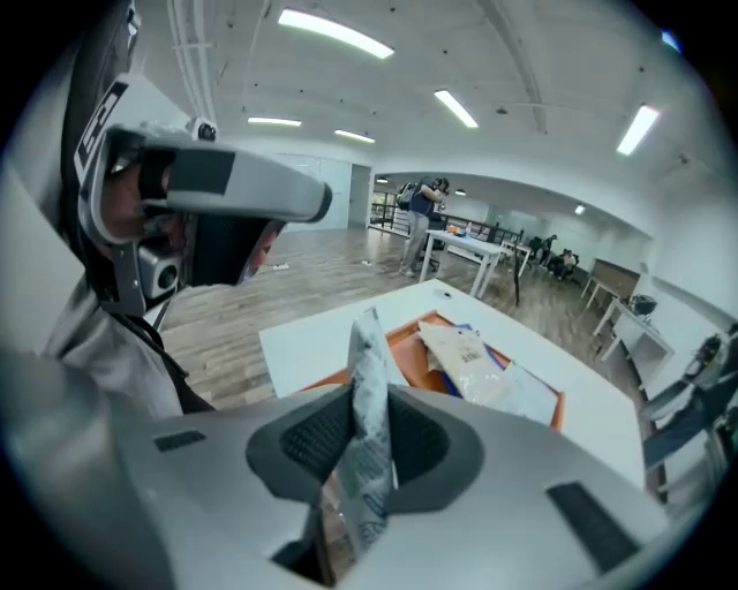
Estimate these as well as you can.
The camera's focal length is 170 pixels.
Depth comparison of the spot at pixel (488, 178) and the spot at pixel (416, 172): the farther is the spot at pixel (416, 172).
As the crow flies, the spot at pixel (394, 287) to the spot at pixel (349, 146) is 17.6 feet.
The spot at pixel (430, 348) lies at roughly 0.6 feet from the camera.
Seen from the camera, the spot at pixel (454, 150) lies at a depth of 10.7 feet.
Between the spot at pixel (454, 150) and the spot at pixel (488, 178), the distance is 3.6 feet.
As for the spot at pixel (251, 364) and the spot at pixel (394, 287), the farther away is the spot at pixel (394, 287).
The camera sees the spot at pixel (349, 146) at a depth of 14.9 feet.
